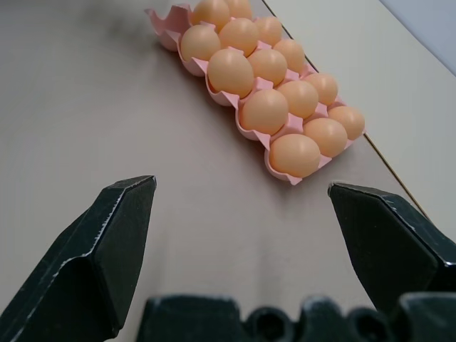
the egg at <295, 156> broader than 2 cm
Reply YES or NO.
YES
